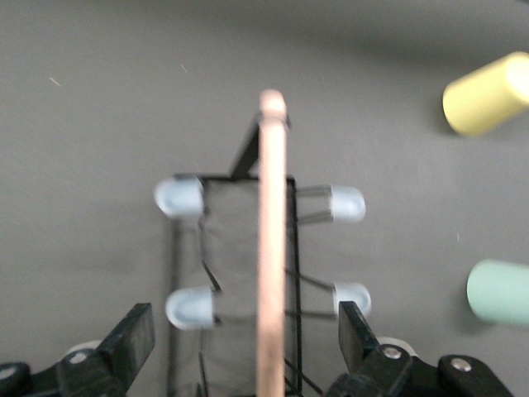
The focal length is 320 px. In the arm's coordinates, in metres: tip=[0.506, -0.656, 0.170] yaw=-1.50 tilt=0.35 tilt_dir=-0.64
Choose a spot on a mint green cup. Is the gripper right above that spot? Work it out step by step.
Mint green cup: at (497, 284)
Where the gripper would land: (219, 291)
Gap right in the image ≈ 0.313 m
Gap up in the image ≈ -0.003 m
Image right, in the arm's axes = (cos(yaw), sin(yaw)) = (cos(-1.50), sin(-1.50)) = (0.071, -0.997)
Image up, in the arm's axes = (-sin(yaw), cos(yaw)) = (0.997, 0.071)
Move = gap right · image right + gap up · image up = 0.313 · (0.071, -0.997) + (-0.003) · (0.997, 0.071) = (0.019, -0.312) m
Goal = tip + move = (0.506, -0.656) + (0.019, -0.312) = (0.525, -0.968) m
Distance to move = √(0.019² + (-0.312)²) = 0.313 m
Lined up (within 0.02 m)? 0.313 ≥ 0.02, so no
